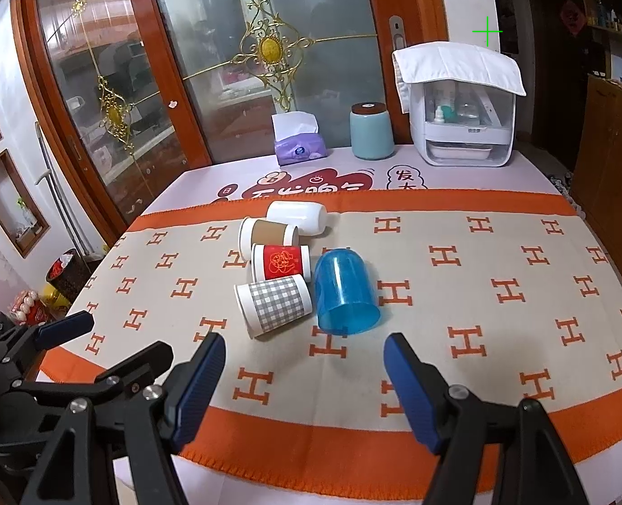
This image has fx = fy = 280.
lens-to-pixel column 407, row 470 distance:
20 centimeters.
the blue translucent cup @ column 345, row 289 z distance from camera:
31 centimeters.
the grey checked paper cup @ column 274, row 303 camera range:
32 centimeters.
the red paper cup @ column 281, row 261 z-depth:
37 centimeters.
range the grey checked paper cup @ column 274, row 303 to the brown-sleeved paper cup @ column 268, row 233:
13 centimeters.
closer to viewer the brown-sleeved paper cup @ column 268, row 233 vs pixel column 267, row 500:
Pixel column 267, row 500.
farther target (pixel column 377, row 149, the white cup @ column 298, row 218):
Pixel column 377, row 149.
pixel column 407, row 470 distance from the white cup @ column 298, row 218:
39 centimeters.
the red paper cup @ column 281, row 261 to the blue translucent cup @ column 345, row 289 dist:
10 centimeters.
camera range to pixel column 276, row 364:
32 centimeters.
